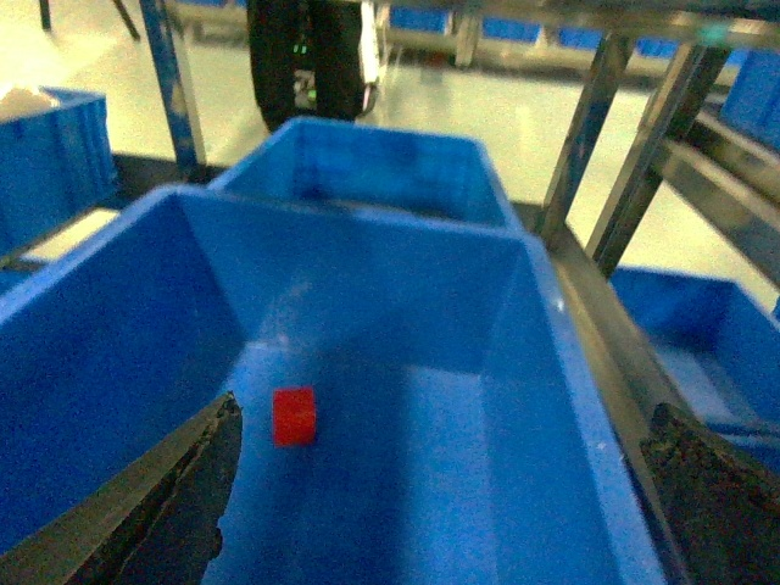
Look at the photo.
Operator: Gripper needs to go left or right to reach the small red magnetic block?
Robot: left
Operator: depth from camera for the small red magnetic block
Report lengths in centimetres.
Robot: 43.0
